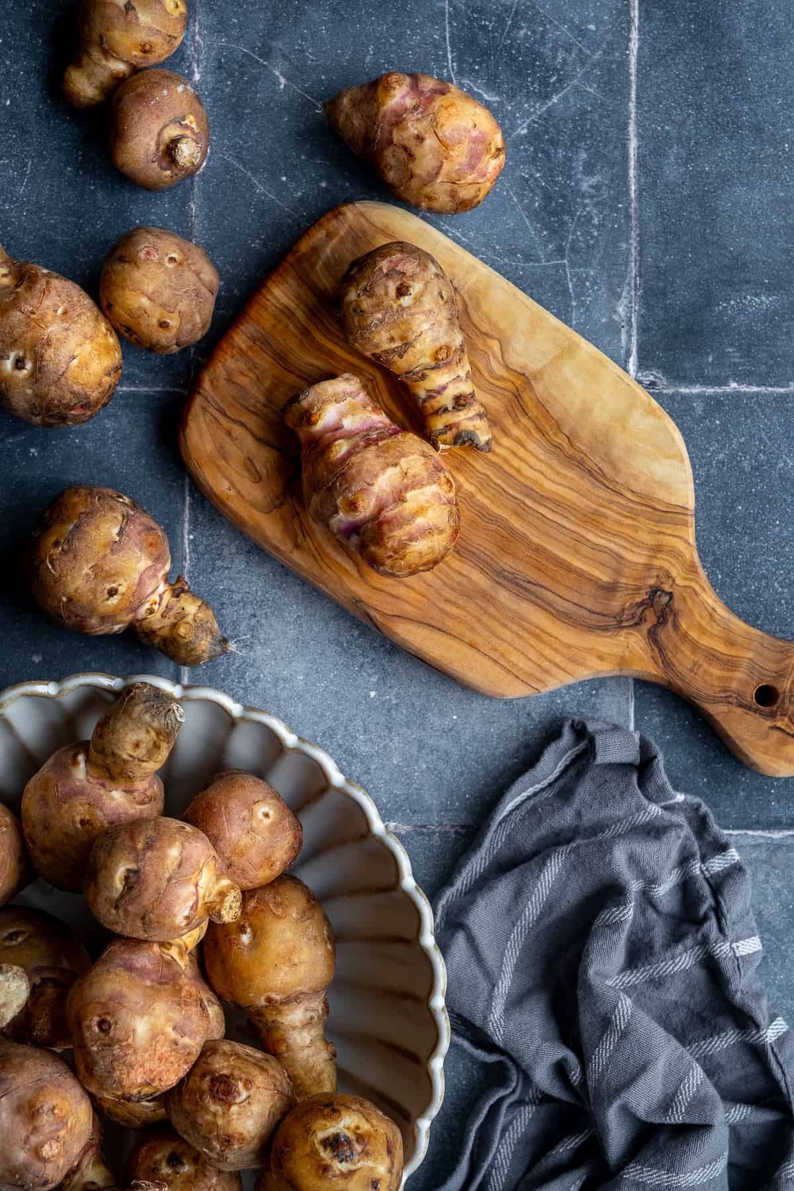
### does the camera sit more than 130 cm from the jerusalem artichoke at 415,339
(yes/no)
no

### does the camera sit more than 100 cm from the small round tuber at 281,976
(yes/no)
no

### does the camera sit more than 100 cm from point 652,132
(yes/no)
no

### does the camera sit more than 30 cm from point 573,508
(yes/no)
yes

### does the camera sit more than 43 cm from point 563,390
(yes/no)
yes

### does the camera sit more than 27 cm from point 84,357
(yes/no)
yes

